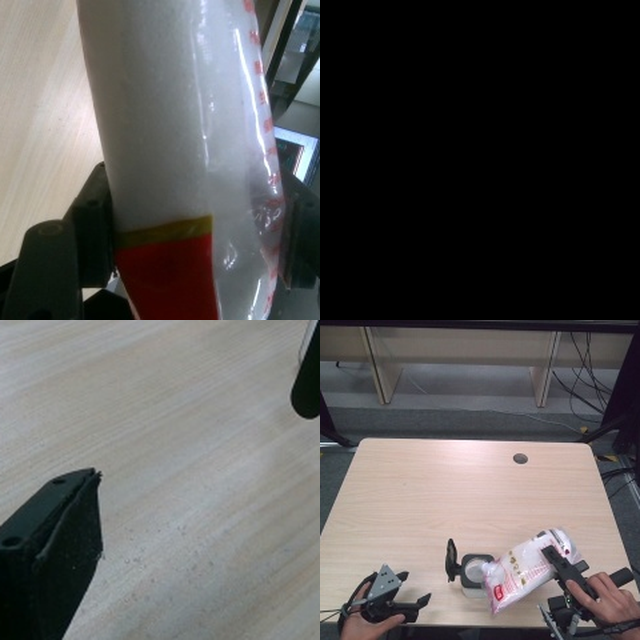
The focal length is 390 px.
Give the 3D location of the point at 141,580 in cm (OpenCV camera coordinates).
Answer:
(-0.6, 3.3, 13.2)

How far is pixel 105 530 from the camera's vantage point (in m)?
0.142

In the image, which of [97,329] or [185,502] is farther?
[97,329]

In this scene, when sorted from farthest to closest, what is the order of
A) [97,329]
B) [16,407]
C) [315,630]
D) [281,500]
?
[97,329] → [16,407] → [281,500] → [315,630]

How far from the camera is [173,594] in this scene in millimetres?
129

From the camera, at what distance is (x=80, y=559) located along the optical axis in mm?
86

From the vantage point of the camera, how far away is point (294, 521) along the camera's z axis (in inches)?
5.60

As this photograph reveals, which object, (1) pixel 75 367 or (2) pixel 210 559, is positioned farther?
(1) pixel 75 367

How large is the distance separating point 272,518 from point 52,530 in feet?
0.304

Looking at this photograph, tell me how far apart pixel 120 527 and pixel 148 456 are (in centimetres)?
3.3

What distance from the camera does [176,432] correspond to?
16.6cm

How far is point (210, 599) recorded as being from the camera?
5.03 inches

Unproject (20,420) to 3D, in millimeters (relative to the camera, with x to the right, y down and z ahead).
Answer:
(-59, -26, 172)

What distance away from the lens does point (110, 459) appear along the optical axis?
16.0cm

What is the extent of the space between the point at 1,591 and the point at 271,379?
158 millimetres

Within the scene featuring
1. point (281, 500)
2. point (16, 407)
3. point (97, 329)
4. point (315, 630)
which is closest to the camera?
point (315, 630)

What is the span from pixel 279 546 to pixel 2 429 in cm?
12.2

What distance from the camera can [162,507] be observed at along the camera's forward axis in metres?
0.147

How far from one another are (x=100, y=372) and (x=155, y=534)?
89mm

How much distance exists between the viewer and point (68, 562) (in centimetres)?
8.0

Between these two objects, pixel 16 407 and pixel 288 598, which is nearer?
pixel 288 598

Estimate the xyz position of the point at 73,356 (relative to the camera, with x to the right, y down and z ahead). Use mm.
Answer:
(-42, -61, 194)
